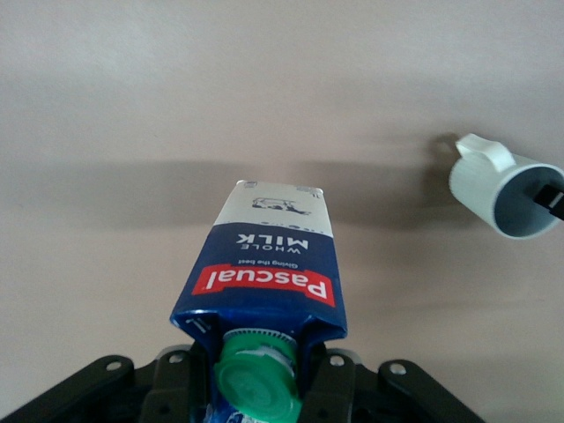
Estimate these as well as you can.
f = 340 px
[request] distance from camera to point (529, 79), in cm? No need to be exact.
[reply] Point (529, 79) sits about 39 centimetres away.
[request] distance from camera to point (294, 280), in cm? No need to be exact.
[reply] Point (294, 280) sits about 14 centimetres away.
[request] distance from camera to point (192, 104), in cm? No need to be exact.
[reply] Point (192, 104) sits about 39 centimetres away.
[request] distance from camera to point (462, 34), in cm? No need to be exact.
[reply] Point (462, 34) sits about 37 centimetres away.
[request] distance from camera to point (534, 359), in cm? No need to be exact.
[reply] Point (534, 359) sits about 55 centimetres away.
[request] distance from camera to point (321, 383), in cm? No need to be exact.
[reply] Point (321, 383) sits about 10 centimetres away.
